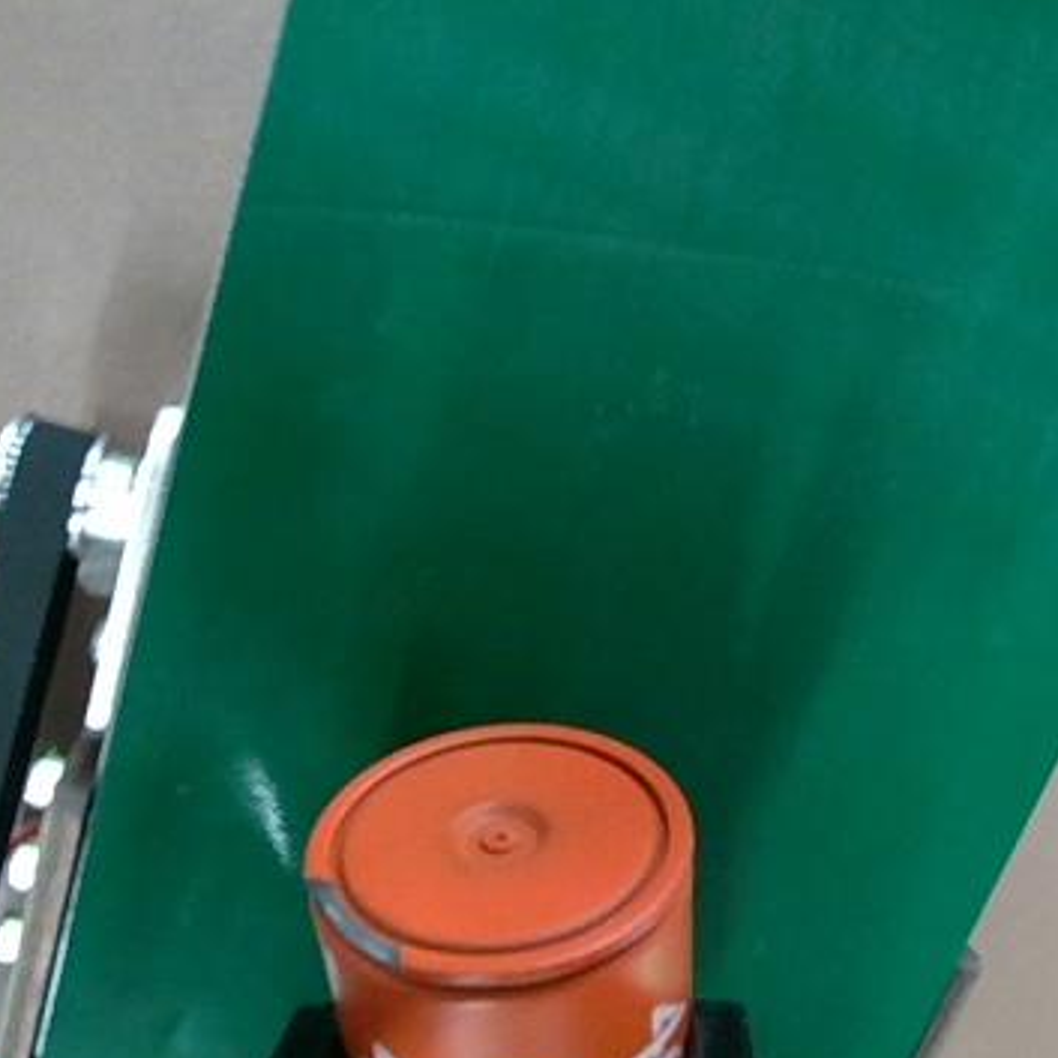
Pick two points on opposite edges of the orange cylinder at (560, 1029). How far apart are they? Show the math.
Actual size ≈ 4.0 cm
Endpoints: (343, 1029), (687, 1029)
Size in pixels = 687 - 343 = 344 px
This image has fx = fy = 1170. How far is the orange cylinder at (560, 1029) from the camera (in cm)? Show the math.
Depth = focal length * actual size / size in pixels = 1170 * 4.0 / 344 = 13.6 cm
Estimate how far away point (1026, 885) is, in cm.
29.7
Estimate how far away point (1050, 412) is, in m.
0.172
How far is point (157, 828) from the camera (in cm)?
17.1
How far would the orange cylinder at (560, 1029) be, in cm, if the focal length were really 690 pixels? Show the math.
Depth = focal length * actual size / size in pixels = 690 * 4.0 / 344 = 8.0 cm
